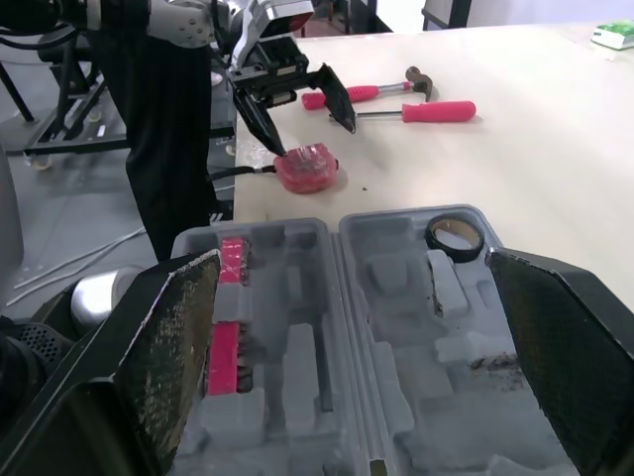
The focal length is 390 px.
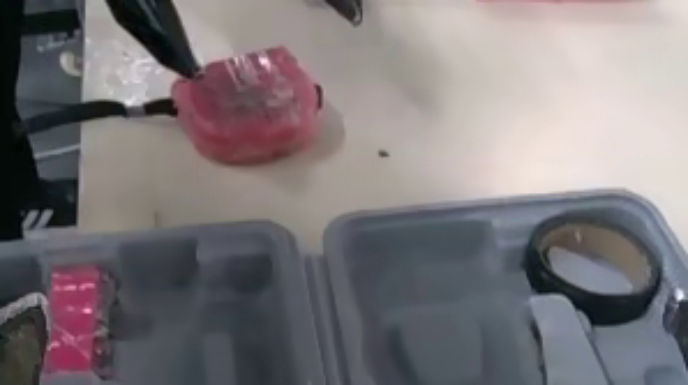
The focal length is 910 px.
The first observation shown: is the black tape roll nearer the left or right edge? Right
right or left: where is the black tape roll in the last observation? Right
